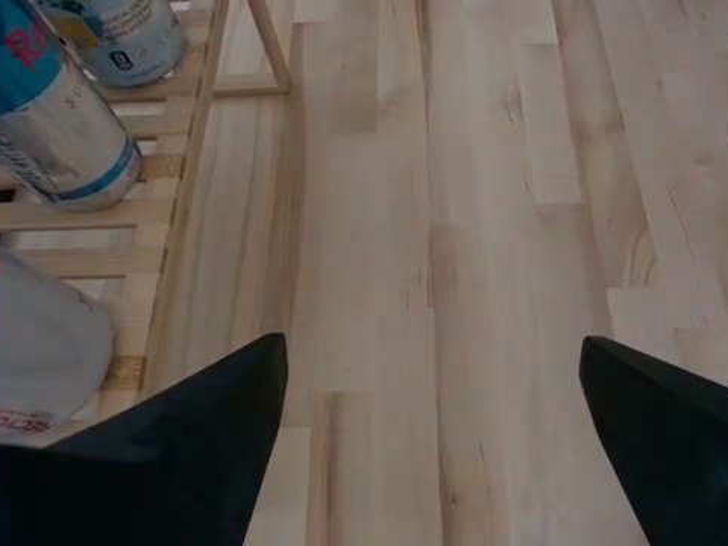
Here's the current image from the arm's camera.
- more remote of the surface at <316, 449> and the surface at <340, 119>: The surface at <340, 119>
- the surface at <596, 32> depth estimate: 49 cm
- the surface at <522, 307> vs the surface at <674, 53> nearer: The surface at <522, 307>
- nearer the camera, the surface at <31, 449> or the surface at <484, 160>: The surface at <31, 449>
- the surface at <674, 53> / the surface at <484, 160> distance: 24 cm
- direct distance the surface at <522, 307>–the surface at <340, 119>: 25 cm
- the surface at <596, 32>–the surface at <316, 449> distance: 49 cm
